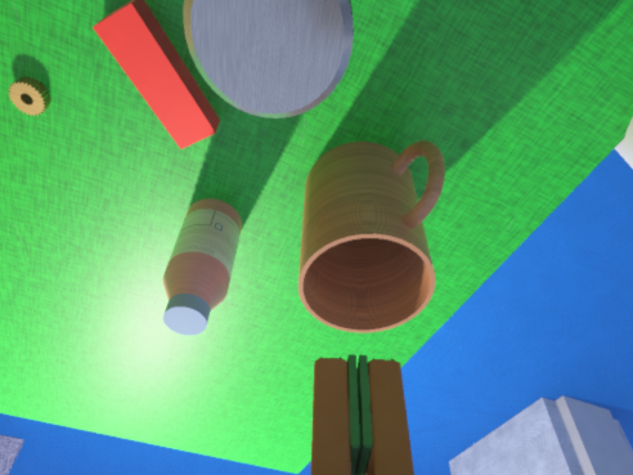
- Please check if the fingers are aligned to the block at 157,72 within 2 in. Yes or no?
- No
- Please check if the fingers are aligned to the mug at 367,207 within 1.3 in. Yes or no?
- No
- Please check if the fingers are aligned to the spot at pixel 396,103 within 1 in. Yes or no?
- No
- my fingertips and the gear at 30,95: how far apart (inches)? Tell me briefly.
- Measured from the fingertips, the gear at 30,95 is 13.1 in away.
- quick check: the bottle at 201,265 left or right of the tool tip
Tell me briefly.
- Relative to the gripper, the bottle at 201,265 is on the left.
